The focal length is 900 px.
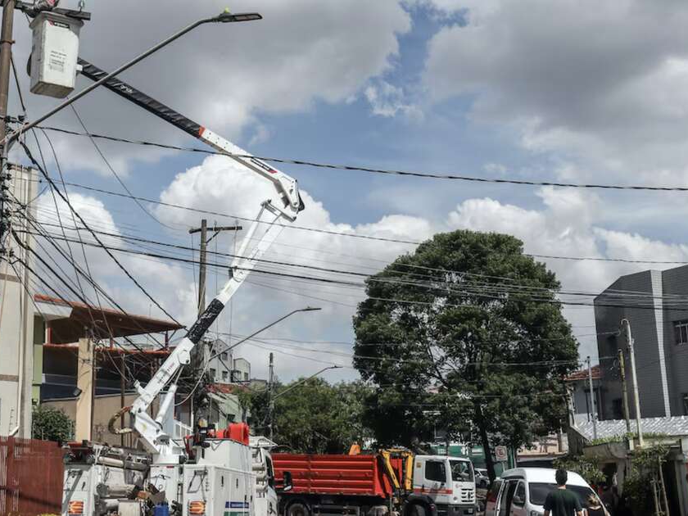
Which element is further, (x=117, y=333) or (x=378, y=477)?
(x=117, y=333)

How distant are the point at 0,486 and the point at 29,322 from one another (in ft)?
36.1

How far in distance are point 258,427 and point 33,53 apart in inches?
1571

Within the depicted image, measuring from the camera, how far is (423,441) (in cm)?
4305

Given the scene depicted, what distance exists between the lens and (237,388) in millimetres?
64048

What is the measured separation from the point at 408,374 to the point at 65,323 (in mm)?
15771

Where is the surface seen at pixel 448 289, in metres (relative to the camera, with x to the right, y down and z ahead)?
(4.91, 1.48, 42.06)

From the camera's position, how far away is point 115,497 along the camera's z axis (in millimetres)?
15139

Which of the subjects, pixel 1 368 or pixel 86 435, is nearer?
pixel 1 368

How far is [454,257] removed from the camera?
4343 cm

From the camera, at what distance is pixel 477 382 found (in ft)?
136

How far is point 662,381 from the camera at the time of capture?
44207mm

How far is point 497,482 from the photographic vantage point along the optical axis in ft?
68.1

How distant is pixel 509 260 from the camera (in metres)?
43.3

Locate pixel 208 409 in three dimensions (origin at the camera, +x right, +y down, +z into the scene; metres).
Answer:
(-5.33, 5.99, 35.50)

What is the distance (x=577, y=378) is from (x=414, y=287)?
70.1 ft

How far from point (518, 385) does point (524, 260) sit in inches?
246

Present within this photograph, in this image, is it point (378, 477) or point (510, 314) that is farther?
point (510, 314)

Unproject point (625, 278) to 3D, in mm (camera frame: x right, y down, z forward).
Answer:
(14550, 1039, 46140)

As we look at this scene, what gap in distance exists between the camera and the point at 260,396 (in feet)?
182

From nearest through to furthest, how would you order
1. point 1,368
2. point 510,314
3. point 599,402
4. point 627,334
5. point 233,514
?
point 233,514
point 1,368
point 627,334
point 510,314
point 599,402

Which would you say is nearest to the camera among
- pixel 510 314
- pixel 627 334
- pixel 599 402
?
pixel 627 334

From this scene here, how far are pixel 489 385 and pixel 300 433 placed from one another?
17145 mm
